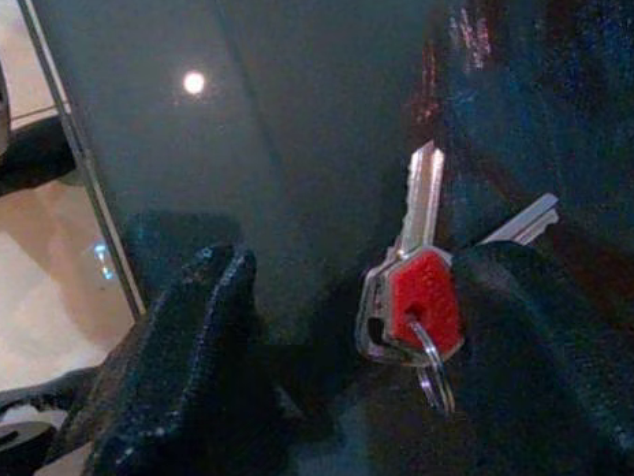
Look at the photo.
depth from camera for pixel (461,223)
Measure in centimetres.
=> about 13.3 cm
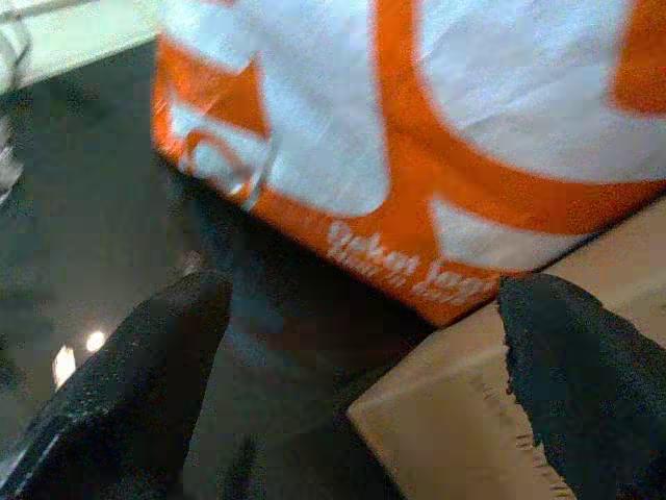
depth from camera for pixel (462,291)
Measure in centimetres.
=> about 21.7 cm
